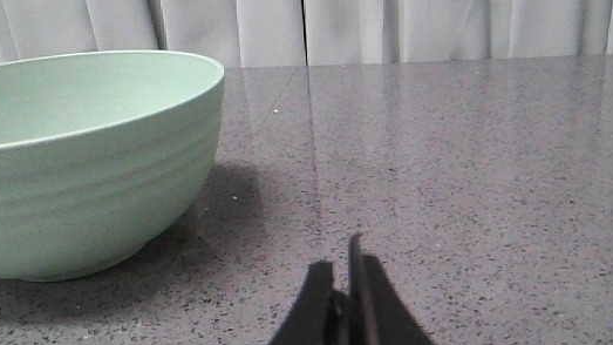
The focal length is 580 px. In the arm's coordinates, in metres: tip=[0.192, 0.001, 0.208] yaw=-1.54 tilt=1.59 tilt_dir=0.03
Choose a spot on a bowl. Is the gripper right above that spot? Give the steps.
Bowl: at (89, 148)
Where the gripper would land: below the picture
Error right in the picture: about -0.109 m
Error up in the picture: about 0.131 m
Picture right, in the arm's axes = (cos(yaw), sin(yaw)) = (cos(-1.54), sin(-1.54)) = (0.031, -1.000)
Picture up, in the arm's axes = (-sin(yaw), cos(yaw)) = (1.000, 0.031)
Move = error right * picture right + error up * picture up = -0.109 * (0.031, -1.000) + 0.131 * (1.000, 0.031) = (0.128, 0.113) m
Goal = tip + move = (0.192, 0.001) + (0.128, 0.113) = (0.320, 0.114) m
Distance to move = sqrt(0.128^2 + 0.113^2) = 0.171 m
Lined up (within 0.02 m)? 0.171 >= 0.02, so no
